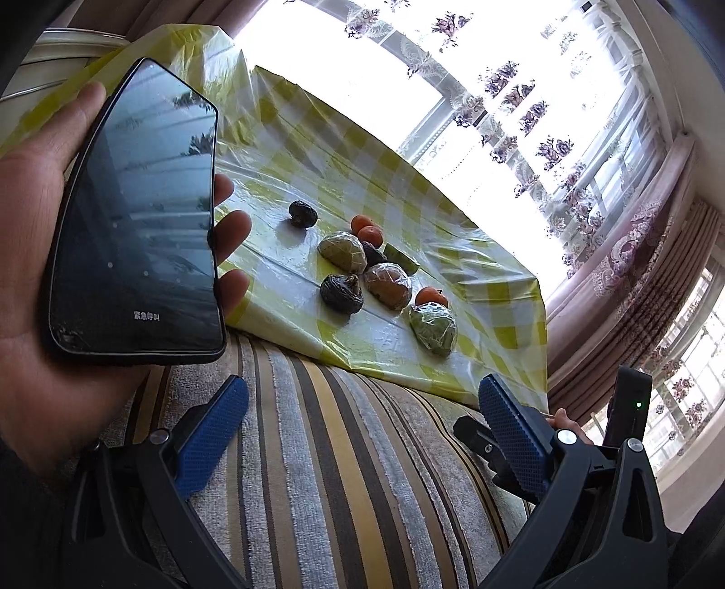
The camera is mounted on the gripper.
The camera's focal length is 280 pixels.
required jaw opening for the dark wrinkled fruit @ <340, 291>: 4 cm
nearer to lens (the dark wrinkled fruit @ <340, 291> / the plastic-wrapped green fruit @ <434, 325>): the dark wrinkled fruit
